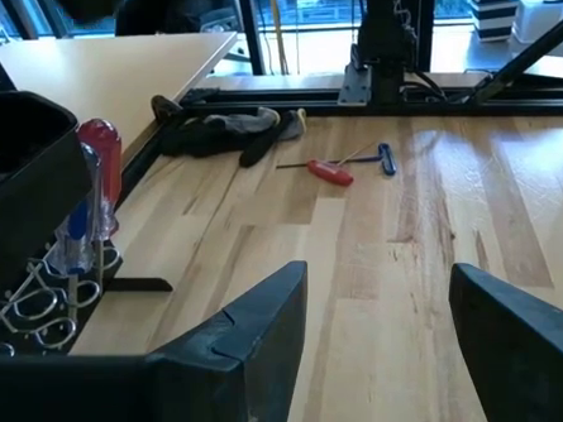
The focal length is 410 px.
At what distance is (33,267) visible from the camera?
347 mm

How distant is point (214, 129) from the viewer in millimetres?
669

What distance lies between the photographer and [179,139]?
2.252 feet

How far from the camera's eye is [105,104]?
89.4 cm

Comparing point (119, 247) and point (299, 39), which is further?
point (299, 39)

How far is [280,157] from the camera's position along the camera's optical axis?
0.64 meters

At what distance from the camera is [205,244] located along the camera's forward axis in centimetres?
51.5

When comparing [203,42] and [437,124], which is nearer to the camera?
[437,124]

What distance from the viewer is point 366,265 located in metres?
0.45

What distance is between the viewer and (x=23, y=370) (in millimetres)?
38

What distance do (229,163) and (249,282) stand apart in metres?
0.25

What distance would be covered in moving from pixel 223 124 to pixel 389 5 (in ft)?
1.01

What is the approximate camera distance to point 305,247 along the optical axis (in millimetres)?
486

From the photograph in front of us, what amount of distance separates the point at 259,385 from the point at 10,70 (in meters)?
1.35

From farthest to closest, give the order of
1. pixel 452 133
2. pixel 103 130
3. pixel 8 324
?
pixel 452 133
pixel 8 324
pixel 103 130

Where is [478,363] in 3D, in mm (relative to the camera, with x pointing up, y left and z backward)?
(-33, -43, -84)

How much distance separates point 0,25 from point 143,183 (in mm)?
3248

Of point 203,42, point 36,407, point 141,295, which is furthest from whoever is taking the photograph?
point 203,42

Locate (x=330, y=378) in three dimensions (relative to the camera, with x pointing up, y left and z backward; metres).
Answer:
(-0.148, -0.044, -0.357)

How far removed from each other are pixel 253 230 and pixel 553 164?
0.42 meters

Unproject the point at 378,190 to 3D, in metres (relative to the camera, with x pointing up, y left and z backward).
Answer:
(0.028, -0.133, -0.545)

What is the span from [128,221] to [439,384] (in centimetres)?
43.5

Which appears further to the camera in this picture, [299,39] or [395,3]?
[299,39]
